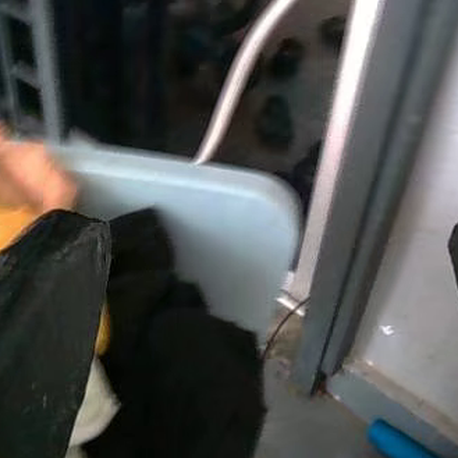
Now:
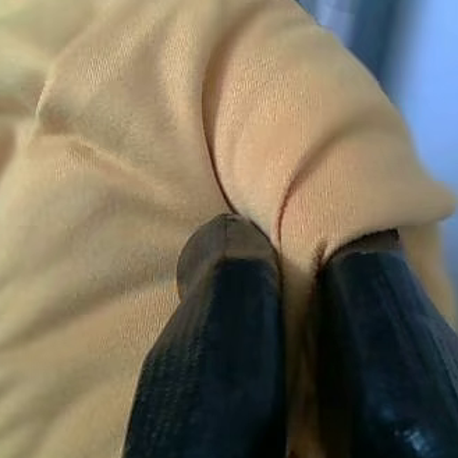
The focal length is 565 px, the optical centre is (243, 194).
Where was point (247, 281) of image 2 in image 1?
on the gripper
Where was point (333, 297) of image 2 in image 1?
on the gripper
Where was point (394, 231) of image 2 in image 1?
on the gripper
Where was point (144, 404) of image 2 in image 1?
on the gripper
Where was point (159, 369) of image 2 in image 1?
on the gripper
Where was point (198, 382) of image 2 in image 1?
on the gripper
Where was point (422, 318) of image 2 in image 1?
on the gripper
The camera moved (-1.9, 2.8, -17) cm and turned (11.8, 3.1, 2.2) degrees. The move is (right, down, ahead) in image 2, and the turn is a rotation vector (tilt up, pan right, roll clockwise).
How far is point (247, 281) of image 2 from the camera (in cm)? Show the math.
Same point in image 1: it moves with the camera, so can't triangulate
Estimated depth ≈ 7.2 cm
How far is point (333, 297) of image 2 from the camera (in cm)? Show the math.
Same point in image 1: it moves with the camera, so can't triangulate
Estimated depth ≈ 7.1 cm
